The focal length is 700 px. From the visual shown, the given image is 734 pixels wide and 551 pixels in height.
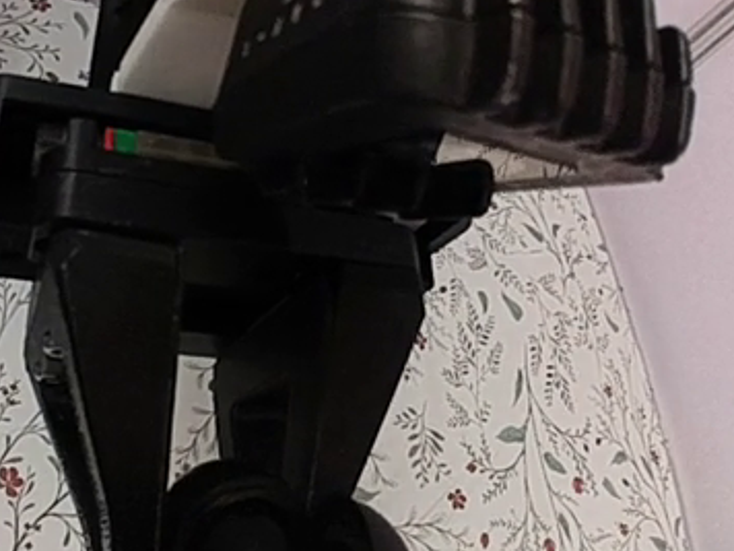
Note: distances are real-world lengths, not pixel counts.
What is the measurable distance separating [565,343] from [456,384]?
0.171 m

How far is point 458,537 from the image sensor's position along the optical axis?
48.3 cm

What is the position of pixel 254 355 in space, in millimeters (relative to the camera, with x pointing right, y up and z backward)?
(-23, -17, -145)

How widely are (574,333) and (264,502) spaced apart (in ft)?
2.043

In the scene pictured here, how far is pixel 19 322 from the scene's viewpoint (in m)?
0.365

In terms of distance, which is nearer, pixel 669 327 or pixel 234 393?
pixel 234 393

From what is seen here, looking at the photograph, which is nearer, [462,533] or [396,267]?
[396,267]

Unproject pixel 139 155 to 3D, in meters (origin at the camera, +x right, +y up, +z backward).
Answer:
(-0.037, 0.020, -0.109)

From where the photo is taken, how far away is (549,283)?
2.306ft

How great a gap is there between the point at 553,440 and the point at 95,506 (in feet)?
1.744

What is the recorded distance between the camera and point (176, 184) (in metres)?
0.111

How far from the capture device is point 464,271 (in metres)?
0.629

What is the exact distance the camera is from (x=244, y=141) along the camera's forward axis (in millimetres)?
80

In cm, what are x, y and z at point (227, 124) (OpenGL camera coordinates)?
(-1.7, 1.8, -8.4)

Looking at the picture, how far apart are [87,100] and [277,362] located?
0.204ft

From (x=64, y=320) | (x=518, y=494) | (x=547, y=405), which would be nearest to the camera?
(x=64, y=320)

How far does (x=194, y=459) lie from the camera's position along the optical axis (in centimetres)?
39.4

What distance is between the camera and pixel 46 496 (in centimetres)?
33.1

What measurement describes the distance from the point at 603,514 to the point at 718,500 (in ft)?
0.583

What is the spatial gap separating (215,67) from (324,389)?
0.057 m

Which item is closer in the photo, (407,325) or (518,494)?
(407,325)

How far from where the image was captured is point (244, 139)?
80 millimetres

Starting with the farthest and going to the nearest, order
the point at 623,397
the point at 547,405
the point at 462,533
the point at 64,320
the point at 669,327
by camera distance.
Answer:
1. the point at 669,327
2. the point at 623,397
3. the point at 547,405
4. the point at 462,533
5. the point at 64,320
